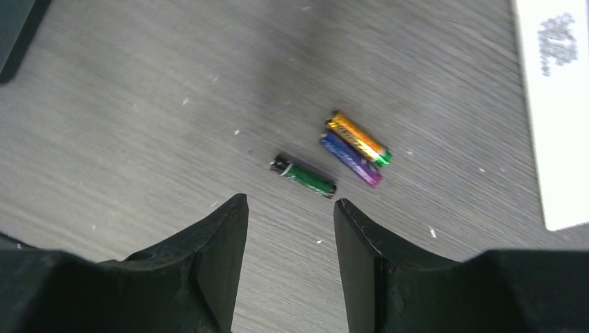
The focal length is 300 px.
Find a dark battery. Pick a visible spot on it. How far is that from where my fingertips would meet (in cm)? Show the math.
Where the fingertips would meet: at (290, 201), depth ≈ 14.9 cm
Dark battery: at (283, 166), depth ≈ 18.1 cm
Ahead = object depth - fingertip depth = 18.1 - 14.9 = 3.2 cm
Right of the fingertips ≈ -0.5 cm
Down from the fingertips ≈ -1.8 cm
Straight-line distance = sqrt(ahead^2 + right^2 + down^2) = sqrt(3.2^2 + (-0.5)^2 + (-1.8)^2) = 3.7 cm
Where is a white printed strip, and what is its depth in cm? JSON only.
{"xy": [551, 20], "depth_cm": 14.2}
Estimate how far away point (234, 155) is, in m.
0.189
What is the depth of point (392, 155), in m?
0.180
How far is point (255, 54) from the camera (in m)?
0.162
